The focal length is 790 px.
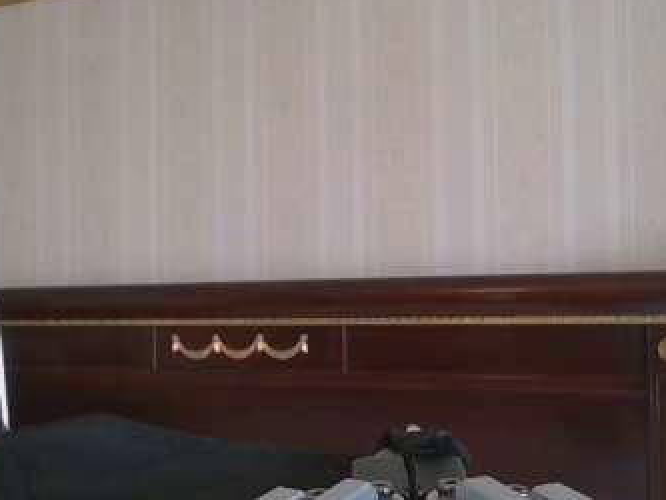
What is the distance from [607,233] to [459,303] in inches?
12.83

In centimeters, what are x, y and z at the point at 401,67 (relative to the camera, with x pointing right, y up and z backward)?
(15.1, 40.1, -174.6)

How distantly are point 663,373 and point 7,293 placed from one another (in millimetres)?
1577

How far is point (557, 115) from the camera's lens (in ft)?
5.289

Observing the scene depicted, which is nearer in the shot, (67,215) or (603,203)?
(603,203)

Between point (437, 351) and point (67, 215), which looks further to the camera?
point (67, 215)

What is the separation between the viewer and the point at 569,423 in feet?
4.944

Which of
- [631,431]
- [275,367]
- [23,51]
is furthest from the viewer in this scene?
[23,51]

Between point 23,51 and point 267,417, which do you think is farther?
point 23,51

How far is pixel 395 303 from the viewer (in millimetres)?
1643

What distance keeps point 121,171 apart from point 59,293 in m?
0.341

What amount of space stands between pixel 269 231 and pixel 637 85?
2.800 ft

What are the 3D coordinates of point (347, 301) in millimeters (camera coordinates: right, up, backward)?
(32, -110, -1683)

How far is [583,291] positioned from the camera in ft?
4.903

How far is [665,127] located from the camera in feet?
5.020

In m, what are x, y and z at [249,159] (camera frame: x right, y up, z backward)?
(-0.195, 0.212, -1.875)

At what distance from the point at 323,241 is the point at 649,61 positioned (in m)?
0.776

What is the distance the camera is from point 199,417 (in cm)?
182.3

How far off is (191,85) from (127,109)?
19.0 cm

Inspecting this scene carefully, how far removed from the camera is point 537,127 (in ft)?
5.332

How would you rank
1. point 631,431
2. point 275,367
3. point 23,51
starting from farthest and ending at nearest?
point 23,51 > point 275,367 > point 631,431

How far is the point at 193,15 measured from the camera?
195.4cm

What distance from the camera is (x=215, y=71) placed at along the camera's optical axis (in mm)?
1923
